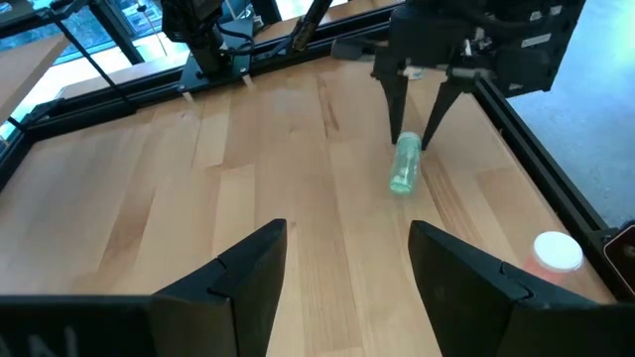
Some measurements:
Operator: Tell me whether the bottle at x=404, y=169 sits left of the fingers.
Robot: Nope
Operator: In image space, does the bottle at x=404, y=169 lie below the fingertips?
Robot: Nope
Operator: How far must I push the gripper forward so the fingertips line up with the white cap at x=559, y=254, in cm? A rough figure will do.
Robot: Approximately 8cm
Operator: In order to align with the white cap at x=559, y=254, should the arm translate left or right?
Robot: Right
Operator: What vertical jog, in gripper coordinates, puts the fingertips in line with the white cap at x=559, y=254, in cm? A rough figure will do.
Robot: 6cm down
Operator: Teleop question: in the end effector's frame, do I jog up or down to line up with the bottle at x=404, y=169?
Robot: Down
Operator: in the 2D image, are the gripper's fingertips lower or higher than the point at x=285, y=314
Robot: Higher
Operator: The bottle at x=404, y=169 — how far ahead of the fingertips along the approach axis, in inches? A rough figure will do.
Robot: Approximately 8in
